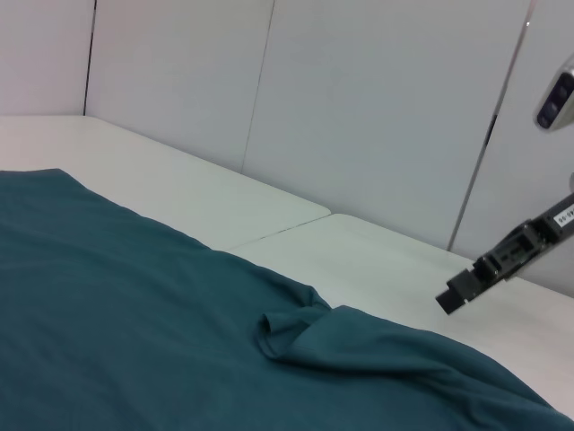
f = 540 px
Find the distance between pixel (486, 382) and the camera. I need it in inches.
16.3 inches
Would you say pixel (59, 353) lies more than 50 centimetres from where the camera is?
no
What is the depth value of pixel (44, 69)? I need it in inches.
38.6 inches
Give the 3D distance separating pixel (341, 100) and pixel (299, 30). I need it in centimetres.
12.8 centimetres
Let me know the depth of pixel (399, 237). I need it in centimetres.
79.5 centimetres
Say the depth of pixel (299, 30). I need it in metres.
0.846 metres
